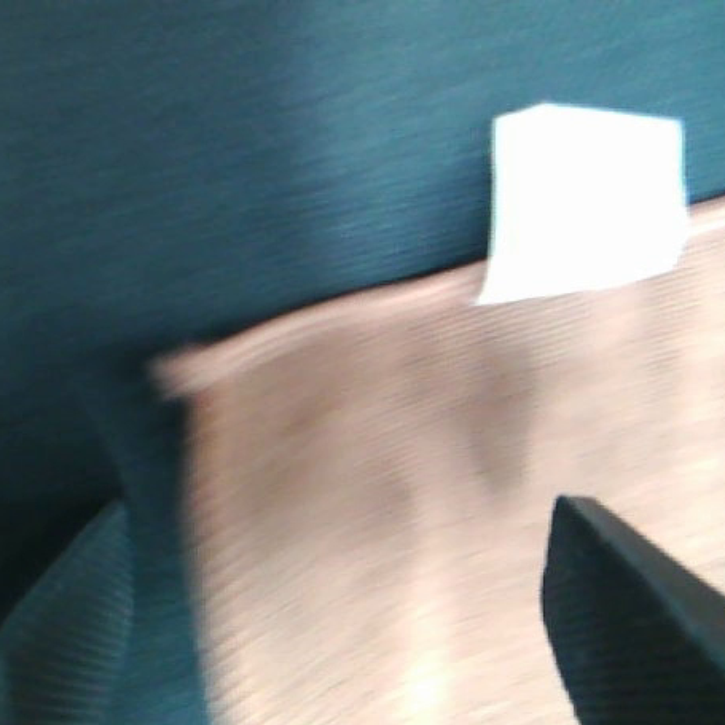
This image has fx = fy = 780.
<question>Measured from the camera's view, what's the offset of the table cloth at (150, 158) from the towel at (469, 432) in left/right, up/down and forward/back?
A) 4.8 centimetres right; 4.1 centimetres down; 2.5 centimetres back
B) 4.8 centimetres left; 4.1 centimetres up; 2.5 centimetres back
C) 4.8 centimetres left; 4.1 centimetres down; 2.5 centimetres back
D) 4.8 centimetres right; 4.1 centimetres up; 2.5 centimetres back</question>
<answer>B</answer>
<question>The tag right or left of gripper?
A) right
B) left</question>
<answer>A</answer>
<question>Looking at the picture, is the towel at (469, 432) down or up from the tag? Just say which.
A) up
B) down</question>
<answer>B</answer>
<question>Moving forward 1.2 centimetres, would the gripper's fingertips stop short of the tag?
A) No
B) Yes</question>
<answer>B</answer>
